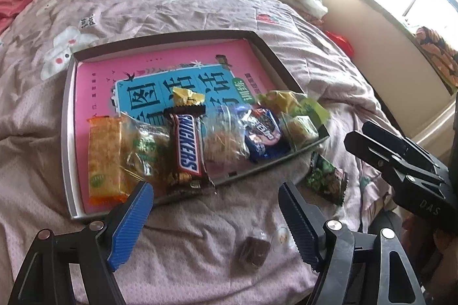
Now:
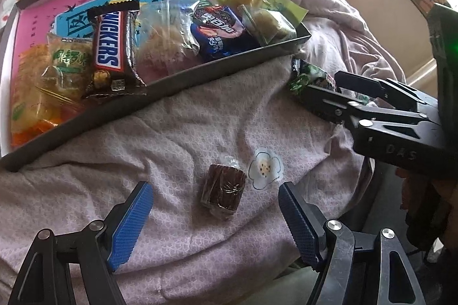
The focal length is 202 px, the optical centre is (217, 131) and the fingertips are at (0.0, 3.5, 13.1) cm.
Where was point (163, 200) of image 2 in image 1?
[213, 257]
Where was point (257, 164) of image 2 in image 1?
[278, 235]
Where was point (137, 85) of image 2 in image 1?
[209, 185]
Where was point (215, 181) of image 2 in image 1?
[251, 248]
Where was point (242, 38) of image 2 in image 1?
[279, 144]
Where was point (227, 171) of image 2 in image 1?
[260, 242]
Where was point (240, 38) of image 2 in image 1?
[277, 143]
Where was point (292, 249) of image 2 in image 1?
[294, 294]
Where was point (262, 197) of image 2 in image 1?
[279, 258]
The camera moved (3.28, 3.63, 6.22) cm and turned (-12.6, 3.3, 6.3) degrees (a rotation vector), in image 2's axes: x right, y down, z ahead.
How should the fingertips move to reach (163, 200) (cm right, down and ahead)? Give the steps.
In image 1: (213, 257)
Lens distortion: too large to triangulate
Depth ≈ 12.7 cm
Right of the camera ≈ -3.7 cm
Down from the camera ≈ 4.7 cm
From the fingertips = (right, down, depth) - fingertips = (-3.7, 4.7, 12.7) - (0.0, 3.5, 13.1) = (-3.7, 1.2, -0.4) cm
Is that point where the fingertips would close? maybe
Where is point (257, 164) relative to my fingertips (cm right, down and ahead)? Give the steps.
In image 1: (278, 235)
Lens distortion: too large to triangulate
Depth ≈ 15.3 cm
Right of the camera = (x - centre x) · depth / focal length = (257 - 217) · 15.3 / 202 = 3.0 cm
Down from the camera = (y - centre y) · depth / focal length = (164 - 131) · 15.3 / 202 = 2.5 cm
From the fingertips = (right, down, depth) - fingertips = (3.0, 2.5, 15.3) - (0.0, 3.5, 13.1) = (3.0, -1.0, 2.2) cm
Is that point where the fingertips would close? no
